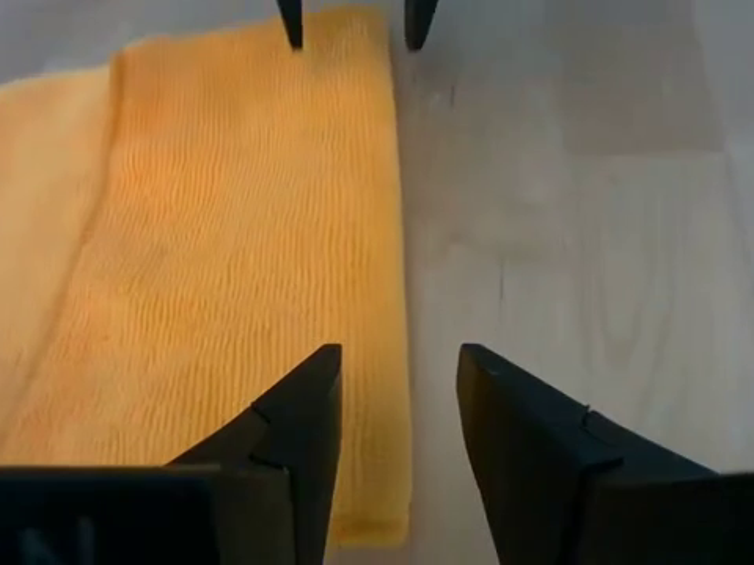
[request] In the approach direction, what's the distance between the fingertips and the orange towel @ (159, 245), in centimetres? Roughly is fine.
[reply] Estimated 6 centimetres.
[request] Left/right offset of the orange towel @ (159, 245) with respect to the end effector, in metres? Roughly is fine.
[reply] Maybe 0.07 metres left.
